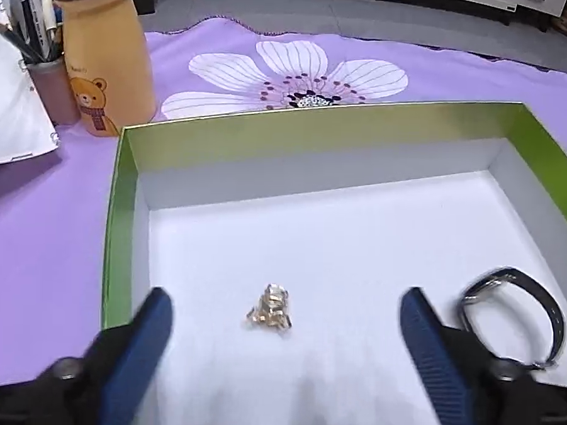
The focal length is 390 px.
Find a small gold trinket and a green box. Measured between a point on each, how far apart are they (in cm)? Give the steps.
Small gold trinket: pixel (269, 315), depth ≈ 19.2 cm
Green box: pixel (115, 233), depth ≈ 15.7 cm
Offset across the image ≈ 8.0 cm
Depth offset = 19.2 − 15.7 = 3.5 cm
Distance = √(offset across the image² + depth offset²) = √(8.0² + 3.5²) = 8.7 cm
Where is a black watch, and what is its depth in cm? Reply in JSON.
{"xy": [521, 318], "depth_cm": 20.6}
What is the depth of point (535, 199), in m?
0.242
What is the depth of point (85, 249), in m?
0.222
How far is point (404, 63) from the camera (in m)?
0.403
